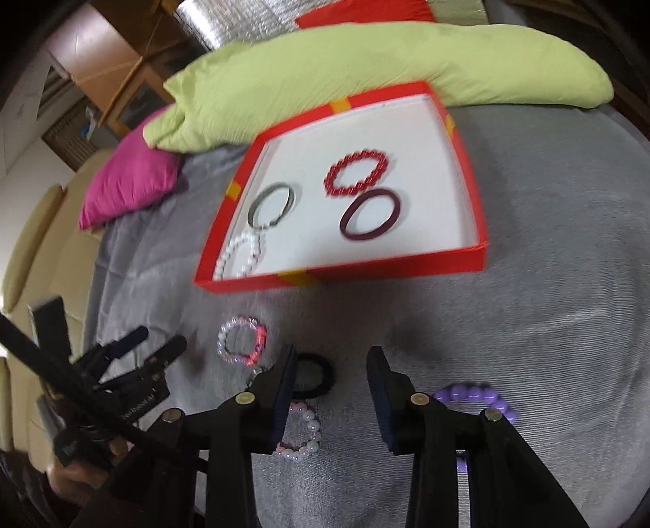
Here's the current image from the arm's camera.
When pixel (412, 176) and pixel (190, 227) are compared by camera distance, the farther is pixel (190, 227).
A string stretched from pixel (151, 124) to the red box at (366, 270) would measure 22.5 inches.
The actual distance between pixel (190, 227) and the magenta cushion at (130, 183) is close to 11.7 inches.
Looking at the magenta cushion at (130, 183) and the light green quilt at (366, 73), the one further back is the magenta cushion.
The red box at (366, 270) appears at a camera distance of 6.4 inches.
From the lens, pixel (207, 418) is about 2.8 inches away.
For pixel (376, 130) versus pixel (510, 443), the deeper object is pixel (376, 130).
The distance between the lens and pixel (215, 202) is 14.2 inches.
